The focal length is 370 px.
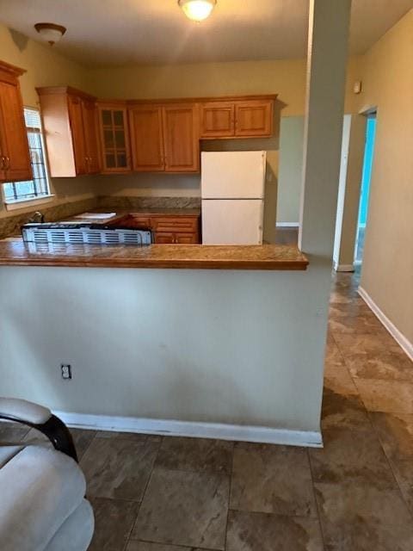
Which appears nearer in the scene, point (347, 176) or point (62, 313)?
point (62, 313)

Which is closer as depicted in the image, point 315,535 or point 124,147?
point 315,535

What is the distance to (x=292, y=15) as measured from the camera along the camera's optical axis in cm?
302

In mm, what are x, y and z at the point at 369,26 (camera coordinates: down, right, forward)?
(-2229, 1459, 3311)

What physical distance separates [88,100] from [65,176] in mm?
956

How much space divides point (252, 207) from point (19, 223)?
2.36 meters

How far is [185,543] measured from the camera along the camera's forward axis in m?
1.45

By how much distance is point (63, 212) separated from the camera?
4156 millimetres

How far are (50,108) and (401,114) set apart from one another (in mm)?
3266

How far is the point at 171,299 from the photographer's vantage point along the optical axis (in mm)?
1840

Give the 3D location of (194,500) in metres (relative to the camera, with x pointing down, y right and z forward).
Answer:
(0.99, -0.06, 1.64)

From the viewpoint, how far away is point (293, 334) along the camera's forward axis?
6.02ft

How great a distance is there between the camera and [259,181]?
4055 mm

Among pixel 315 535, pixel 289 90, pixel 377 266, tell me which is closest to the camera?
pixel 315 535

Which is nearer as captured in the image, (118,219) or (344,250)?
(118,219)

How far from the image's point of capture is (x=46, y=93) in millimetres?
3664

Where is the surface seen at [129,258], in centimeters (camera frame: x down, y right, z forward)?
(-8, -37, 176)

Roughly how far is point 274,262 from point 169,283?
20.2 inches

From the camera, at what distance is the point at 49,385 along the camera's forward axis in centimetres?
208

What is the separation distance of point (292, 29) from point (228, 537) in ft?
12.7

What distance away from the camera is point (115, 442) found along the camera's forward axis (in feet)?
6.49

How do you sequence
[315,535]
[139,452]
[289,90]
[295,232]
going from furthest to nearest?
[295,232] → [289,90] → [139,452] → [315,535]

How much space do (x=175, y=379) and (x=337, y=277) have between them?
338 centimetres
